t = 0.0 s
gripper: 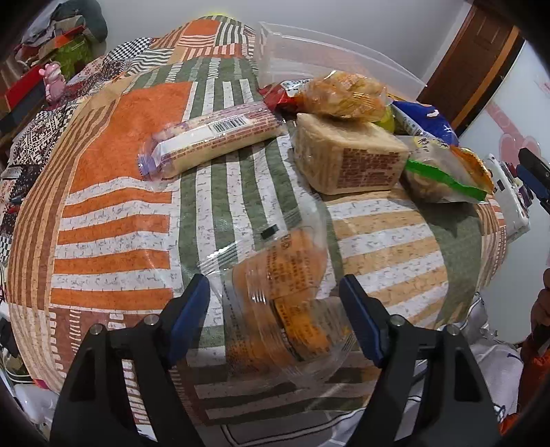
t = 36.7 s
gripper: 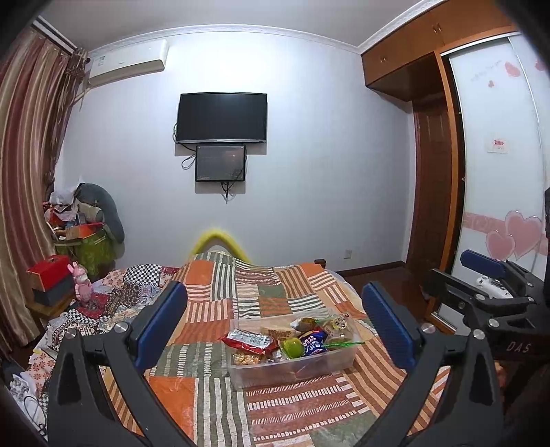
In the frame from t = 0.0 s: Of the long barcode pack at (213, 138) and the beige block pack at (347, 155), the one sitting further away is the long barcode pack.
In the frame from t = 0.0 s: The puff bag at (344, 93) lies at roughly 11.6 cm from the camera.
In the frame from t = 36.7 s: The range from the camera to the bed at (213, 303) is 71.8 cm.
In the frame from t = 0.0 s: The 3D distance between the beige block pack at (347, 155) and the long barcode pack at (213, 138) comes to 9.8 cm.
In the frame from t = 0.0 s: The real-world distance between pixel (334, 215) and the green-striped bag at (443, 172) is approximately 9.4 cm.
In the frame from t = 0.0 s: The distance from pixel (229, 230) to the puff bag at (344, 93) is 11.7 cm.
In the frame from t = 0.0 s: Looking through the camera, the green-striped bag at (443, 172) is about 11.7 cm away.
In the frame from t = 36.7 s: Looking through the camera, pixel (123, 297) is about 82.2 cm away.
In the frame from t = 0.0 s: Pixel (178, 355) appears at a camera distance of 6.2 cm.
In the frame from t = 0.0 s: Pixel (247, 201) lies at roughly 14.1 cm from the camera.
